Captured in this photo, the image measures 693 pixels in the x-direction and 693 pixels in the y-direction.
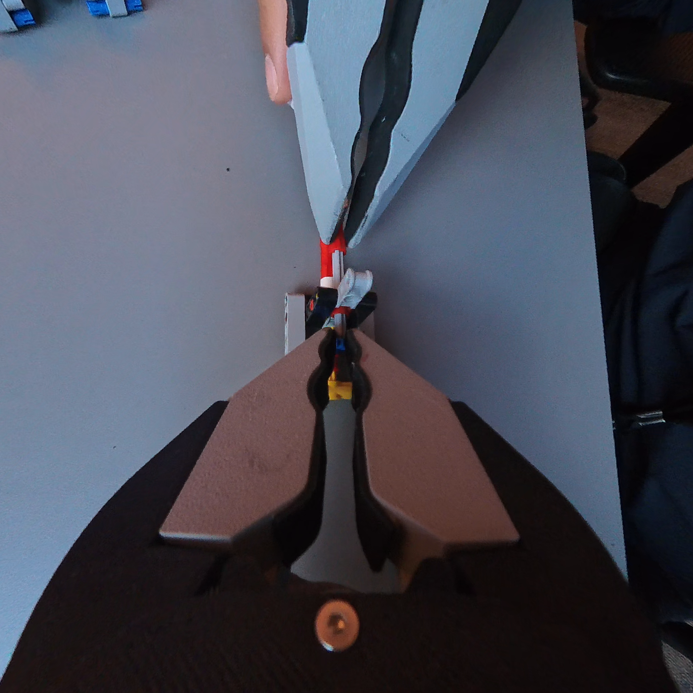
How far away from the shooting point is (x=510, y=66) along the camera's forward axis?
240 mm

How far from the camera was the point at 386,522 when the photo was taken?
67 millimetres

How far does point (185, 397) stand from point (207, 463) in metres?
0.09

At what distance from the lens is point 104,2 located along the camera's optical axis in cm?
18.2

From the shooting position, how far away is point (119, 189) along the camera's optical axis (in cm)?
16.8

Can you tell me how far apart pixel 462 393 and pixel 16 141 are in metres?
0.23

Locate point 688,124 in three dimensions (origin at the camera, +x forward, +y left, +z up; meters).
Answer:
(0.392, -0.341, 0.219)

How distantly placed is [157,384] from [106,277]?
51 mm

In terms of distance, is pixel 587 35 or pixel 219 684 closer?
pixel 219 684

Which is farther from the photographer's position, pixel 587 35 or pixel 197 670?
pixel 587 35

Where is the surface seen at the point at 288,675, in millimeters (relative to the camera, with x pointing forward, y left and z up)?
(43, 7, -41)

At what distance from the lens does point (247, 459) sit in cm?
7.8

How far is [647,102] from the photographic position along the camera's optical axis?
4.299 feet

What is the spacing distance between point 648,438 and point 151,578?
27.8 cm

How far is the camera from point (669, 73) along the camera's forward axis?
310mm

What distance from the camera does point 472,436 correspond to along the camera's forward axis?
85 mm

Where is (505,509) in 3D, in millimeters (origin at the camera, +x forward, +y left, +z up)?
(68, -30, -31)

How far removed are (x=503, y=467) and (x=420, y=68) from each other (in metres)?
0.13

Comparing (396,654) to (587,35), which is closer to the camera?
(396,654)

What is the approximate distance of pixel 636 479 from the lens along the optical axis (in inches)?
9.30

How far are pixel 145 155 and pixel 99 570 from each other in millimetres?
178
